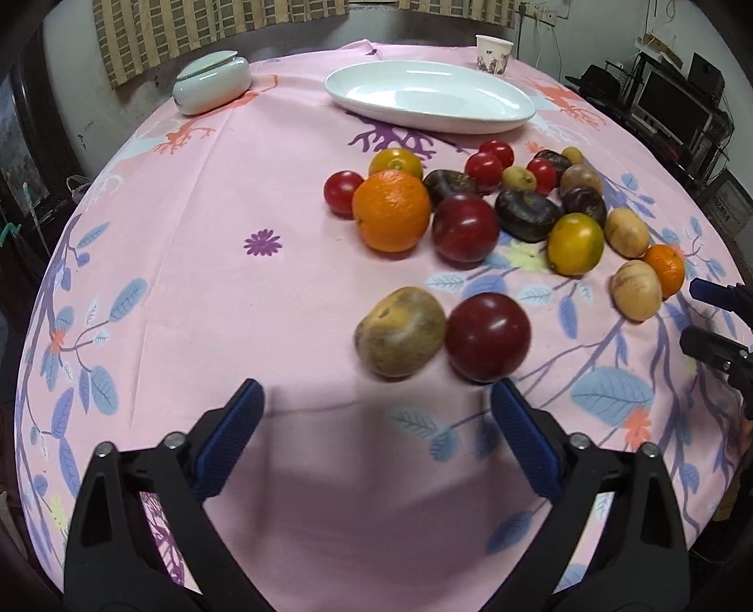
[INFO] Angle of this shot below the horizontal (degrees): 61
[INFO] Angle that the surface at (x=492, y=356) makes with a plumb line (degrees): 40
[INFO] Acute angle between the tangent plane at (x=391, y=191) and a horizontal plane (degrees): 20
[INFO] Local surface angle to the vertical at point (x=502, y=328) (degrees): 72
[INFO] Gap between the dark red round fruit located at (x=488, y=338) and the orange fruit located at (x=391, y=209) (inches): 1.9
